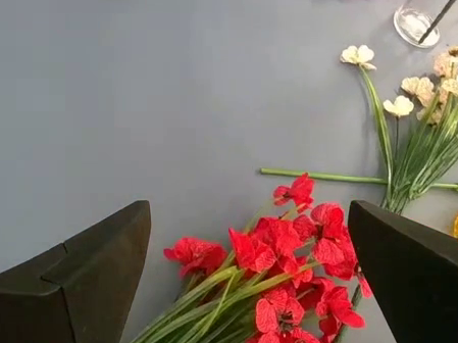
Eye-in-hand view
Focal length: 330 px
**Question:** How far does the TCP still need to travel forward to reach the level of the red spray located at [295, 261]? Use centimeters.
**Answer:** 5.3

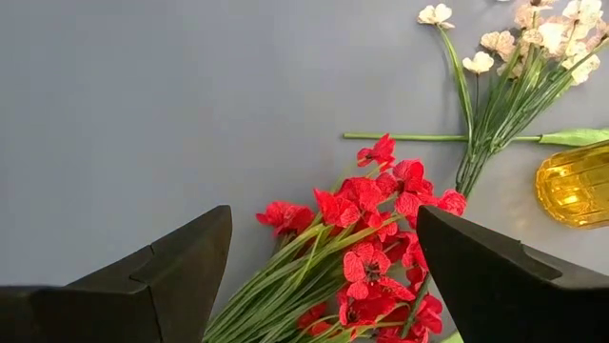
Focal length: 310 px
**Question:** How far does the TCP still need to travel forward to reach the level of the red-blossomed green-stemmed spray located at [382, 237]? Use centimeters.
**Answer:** 6.0

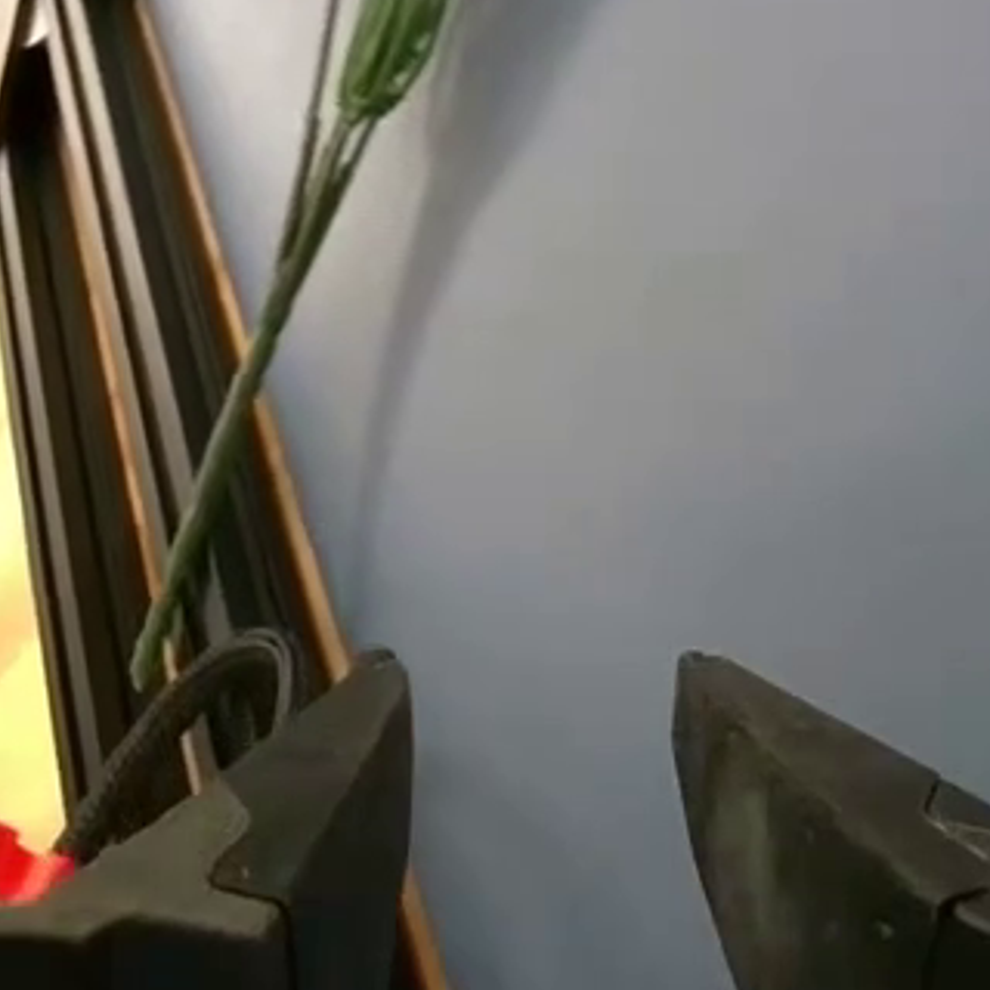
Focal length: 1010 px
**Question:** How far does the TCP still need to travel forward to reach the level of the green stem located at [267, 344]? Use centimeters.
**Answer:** 9.2

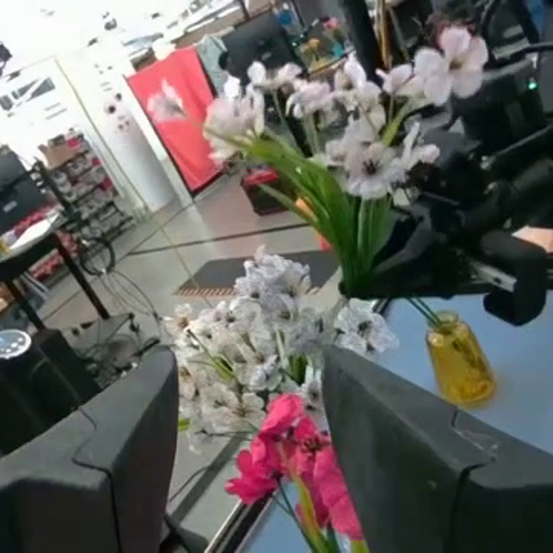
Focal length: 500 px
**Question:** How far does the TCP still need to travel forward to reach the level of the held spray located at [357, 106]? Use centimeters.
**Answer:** 23.6

